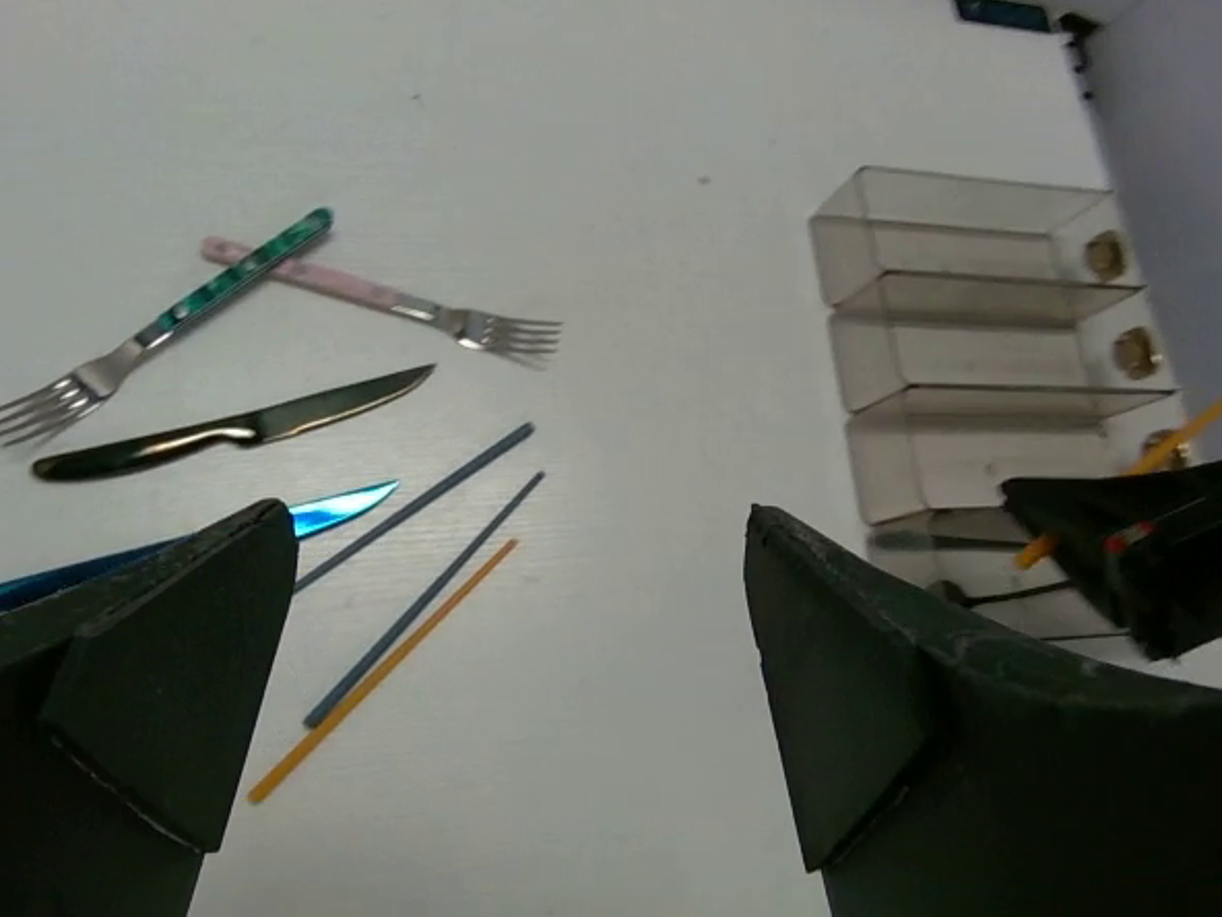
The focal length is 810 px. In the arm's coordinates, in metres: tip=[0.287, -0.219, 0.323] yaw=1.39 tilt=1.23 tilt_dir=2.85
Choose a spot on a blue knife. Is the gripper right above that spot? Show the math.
Blue knife: at (316, 515)
Where the gripper would land: (370, 642)
Error right in the image ≈ -0.035 m
Error up in the image ≈ 0.067 m
Image right, in the arm's axes = (cos(yaw), sin(yaw)) = (cos(1.39), sin(1.39)) = (0.180, 0.984)
Image up, in the arm's axes = (-sin(yaw), cos(yaw)) = (-0.984, 0.180)
Move = error right · image right + error up · image up = -0.035 · (0.180, 0.984) + 0.067 · (-0.984, 0.180) = (-0.072, -0.022) m
New position = tip + move = (0.287, -0.219) + (-0.072, -0.022) = (0.215, -0.241) m
Length of the move = √((-0.072)² + (-0.022)²) = 0.075 m
Lined up (within 0.02 m)? 0.075 ≥ 0.02, so no
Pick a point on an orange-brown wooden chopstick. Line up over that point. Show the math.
Orange-brown wooden chopstick: at (403, 649)
Where the gripper would land: (370, 642)
Error right in the image ≈ 0.017 m
Error up in the image ≈ -0.004 m
Image right, in the arm's axes = (cos(yaw), sin(yaw)) = (cos(1.39), sin(1.39)) = (0.180, 0.984)
Image up, in the arm's axes = (-sin(yaw), cos(yaw)) = (-0.984, 0.180)
Move = error right · image right + error up · image up = 0.017 · (0.180, 0.984) + (-0.004) · (-0.984, 0.180) = (0.007, 0.016) m
New position = tip + move = (0.287, -0.219) + (0.007, 0.016) = (0.294, -0.203) m
Length of the move = √(0.007² + 0.016²) = 0.017 m
Already lined up (within 0.02 m)? 0.017 < 0.02, so yes
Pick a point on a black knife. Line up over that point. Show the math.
Black knife: at (287, 420)
Where the gripper would land: (370, 642)
Error right in the image ≈ -0.055 m
Error up in the image ≈ 0.119 m
Image right, in the arm's axes = (cos(yaw), sin(yaw)) = (cos(1.39), sin(1.39)) = (0.180, 0.984)
Image up, in the arm's axes = (-sin(yaw), cos(yaw)) = (-0.984, 0.180)
Move = error right · image right + error up · image up = -0.055 · (0.180, 0.984) + 0.119 · (-0.984, 0.180) = (-0.127, -0.033) m
New position = tip + move = (0.287, -0.219) + (-0.127, -0.033) = (0.160, -0.252) m
Length of the move = √((-0.127)² + (-0.033)²) = 0.131 m
Already lined up (within 0.02 m)? 0.131 ≥ 0.02, so no
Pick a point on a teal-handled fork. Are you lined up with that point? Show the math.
Teal-handled fork: at (36, 416)
Where the gripper would land: (370, 642)
Error right in the image ≈ -0.183 m
Error up in the image ≈ 0.111 m
Image right, in the arm's axes = (cos(yaw), sin(yaw)) = (cos(1.39), sin(1.39)) = (0.180, 0.984)
Image up, in the arm's axes = (-sin(yaw), cos(yaw)) = (-0.984, 0.180)
Move = error right · image right + error up · image up = -0.183 · (0.180, 0.984) + 0.111 · (-0.984, 0.180) = (-0.142, -0.160) m
New position = tip + move = (0.287, -0.219) + (-0.142, -0.160) = (0.145, -0.379) m
Length of the move = √((-0.142)² + (-0.160)²) = 0.214 m
Lined up (within 0.02 m)? 0.214 ≥ 0.02, so no
